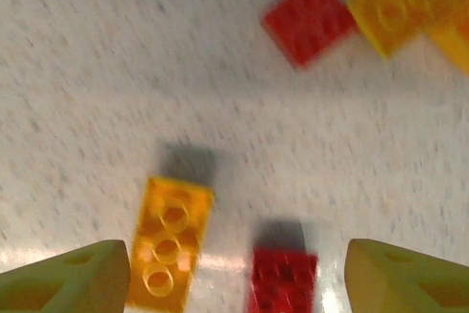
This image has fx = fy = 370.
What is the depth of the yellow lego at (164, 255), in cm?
17.8
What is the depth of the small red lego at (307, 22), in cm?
16.5
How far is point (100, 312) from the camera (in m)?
0.07
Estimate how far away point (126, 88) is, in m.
0.19
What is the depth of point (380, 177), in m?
0.20
